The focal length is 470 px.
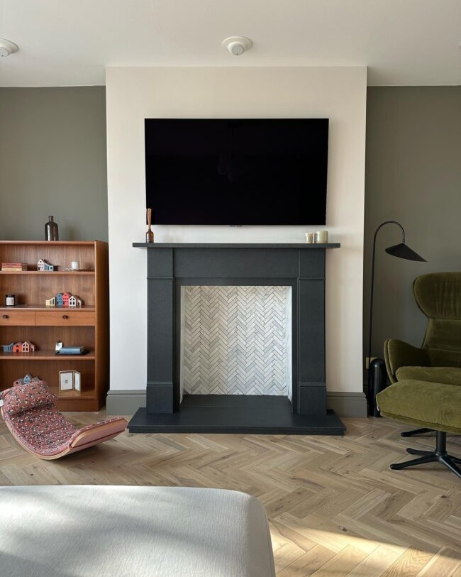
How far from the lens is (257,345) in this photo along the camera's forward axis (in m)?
3.79

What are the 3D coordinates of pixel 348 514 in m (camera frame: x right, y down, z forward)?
(0.54, 1.03, 2.12)

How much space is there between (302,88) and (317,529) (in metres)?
2.94

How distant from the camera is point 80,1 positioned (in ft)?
8.60

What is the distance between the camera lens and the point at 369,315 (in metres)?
3.89

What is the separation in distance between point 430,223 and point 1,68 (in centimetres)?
358

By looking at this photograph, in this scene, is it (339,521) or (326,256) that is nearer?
(339,521)

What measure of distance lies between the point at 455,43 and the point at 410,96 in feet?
2.32

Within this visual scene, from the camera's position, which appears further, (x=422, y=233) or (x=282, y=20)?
(x=422, y=233)

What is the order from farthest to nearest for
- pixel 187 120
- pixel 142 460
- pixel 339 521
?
pixel 187 120 → pixel 142 460 → pixel 339 521

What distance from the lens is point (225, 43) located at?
10.2ft

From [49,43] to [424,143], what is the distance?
9.60 feet

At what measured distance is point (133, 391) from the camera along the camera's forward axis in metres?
3.60

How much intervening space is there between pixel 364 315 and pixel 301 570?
8.12 feet

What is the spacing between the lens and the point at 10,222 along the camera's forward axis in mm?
3986

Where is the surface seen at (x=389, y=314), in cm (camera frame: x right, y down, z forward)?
(132, 22, 388)

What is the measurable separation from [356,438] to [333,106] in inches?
94.1

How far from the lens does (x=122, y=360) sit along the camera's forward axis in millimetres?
3596

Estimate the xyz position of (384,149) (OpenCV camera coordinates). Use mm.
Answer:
(1267, -1141, 3822)

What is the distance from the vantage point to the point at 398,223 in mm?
3840

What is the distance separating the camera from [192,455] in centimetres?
279

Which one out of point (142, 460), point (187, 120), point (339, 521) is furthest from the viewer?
point (187, 120)
